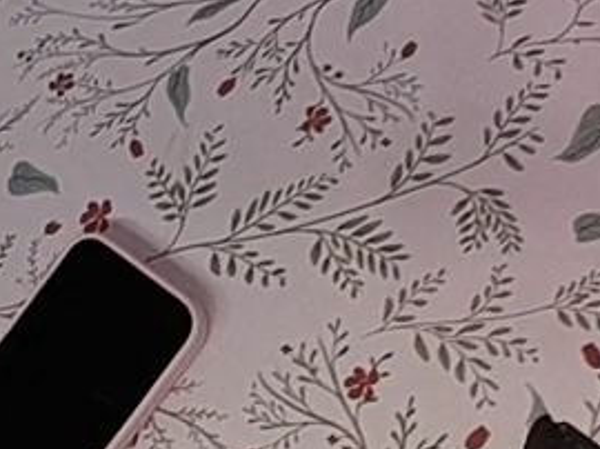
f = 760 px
How far into the scene is pixel (285, 358), counting from the camera?
Options: 0.29 m | 0.20 m
0.29 m
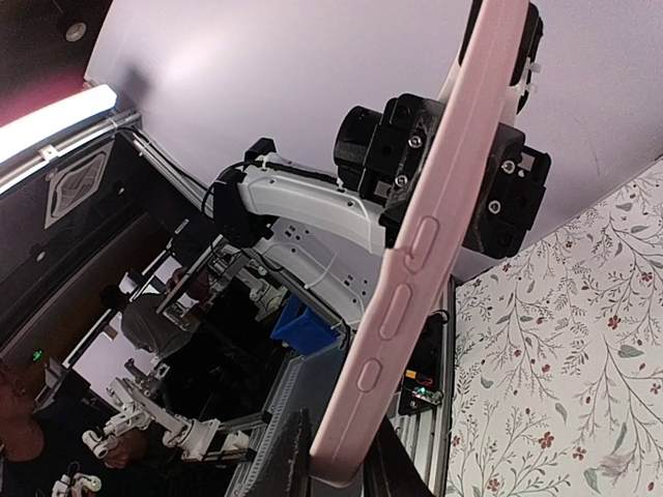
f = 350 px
How far into the scene is pixel (258, 334), counting from the camera?
Options: 3.61 m | 5.99 m | 2.18 m
3.61 m
